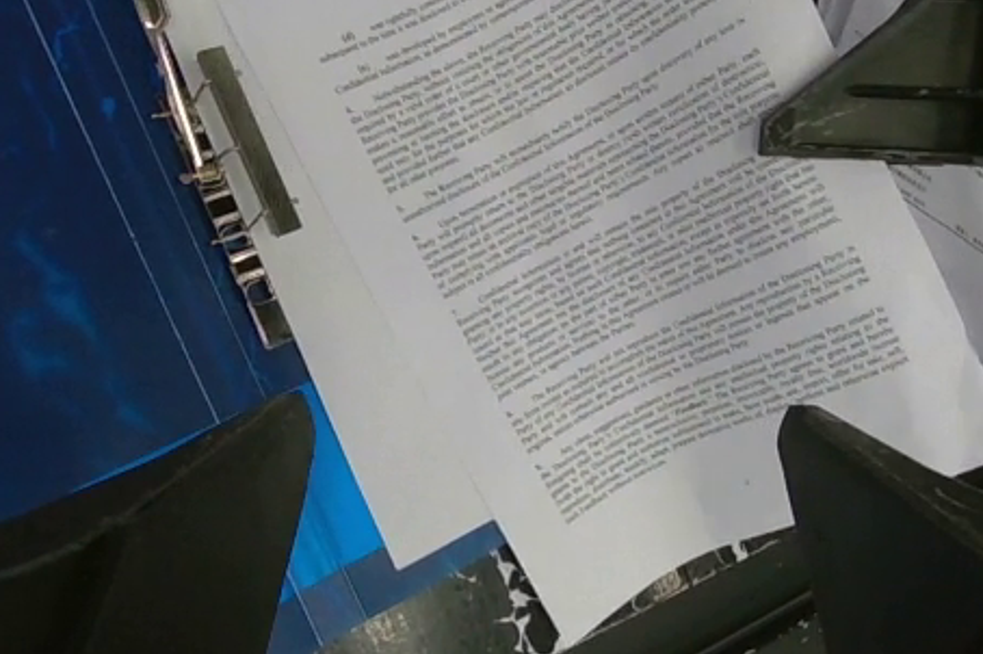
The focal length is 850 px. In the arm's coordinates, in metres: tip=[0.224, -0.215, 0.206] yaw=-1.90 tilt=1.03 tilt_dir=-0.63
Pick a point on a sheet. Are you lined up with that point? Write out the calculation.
Sheet: at (522, 85)
Where the gripper would land if lowered straight down: (325, 406)
Gap right in the image ≈ 0.072 m
Gap up in the image ≈ 0.132 m
Image right, in the arm's axes = (cos(yaw), sin(yaw)) = (cos(-1.90), sin(-1.90)) = (-0.323, -0.946)
Image up, in the arm's axes = (-sin(yaw), cos(yaw)) = (0.946, -0.323)
Move = gap right × image right + gap up × image up = 0.072 × (-0.323, -0.946) + 0.132 × (0.946, -0.323) = (0.102, -0.111) m
New position = tip + move = (0.224, -0.215) + (0.102, -0.111) = (0.326, -0.326) m
Length of the move = √(0.102² + (-0.111)²) = 0.151 m
Lined up (within 0.02 m)? 0.151 ≥ 0.02, so no
